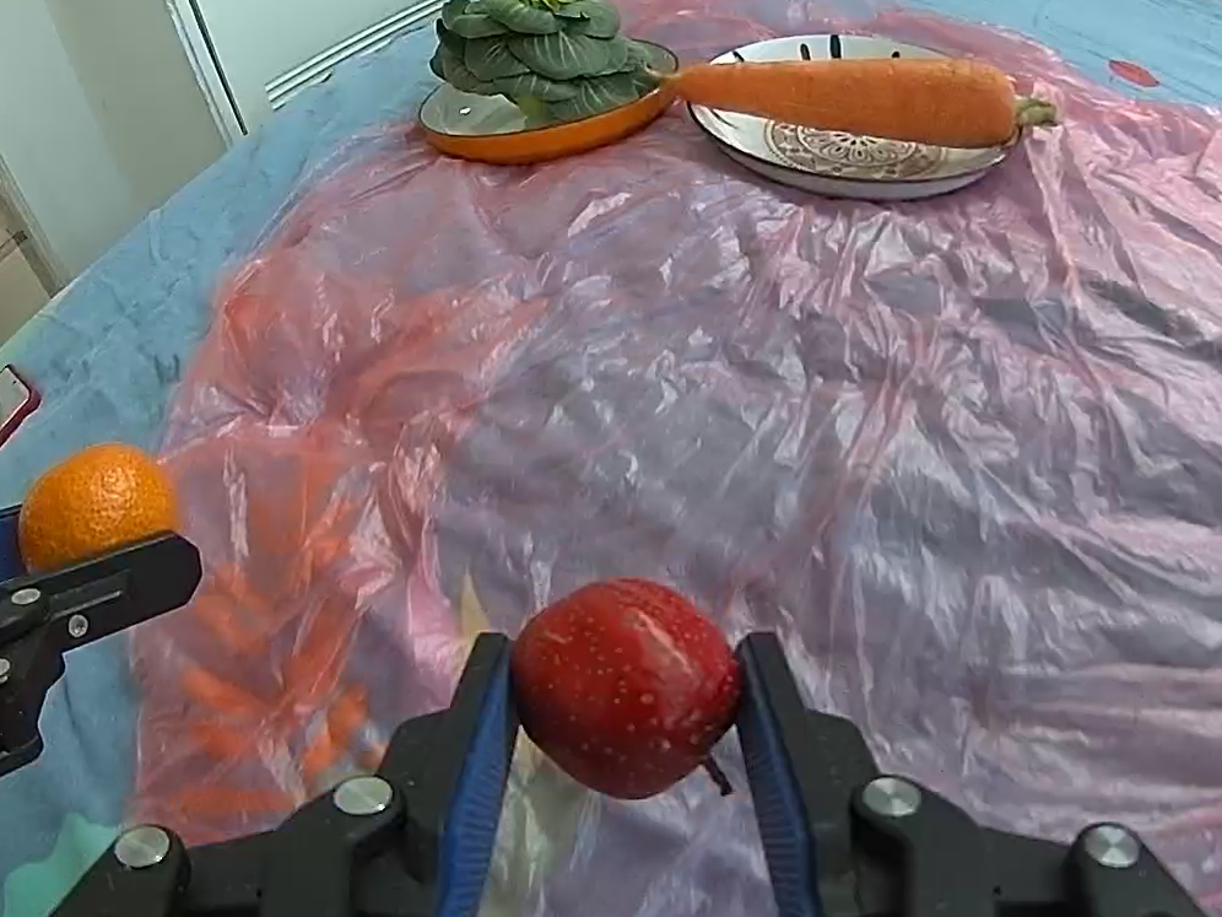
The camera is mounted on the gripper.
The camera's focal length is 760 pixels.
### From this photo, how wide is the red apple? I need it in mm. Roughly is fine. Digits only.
33

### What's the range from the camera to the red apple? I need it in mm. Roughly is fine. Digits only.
103

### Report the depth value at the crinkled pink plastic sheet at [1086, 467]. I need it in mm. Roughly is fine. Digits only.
216

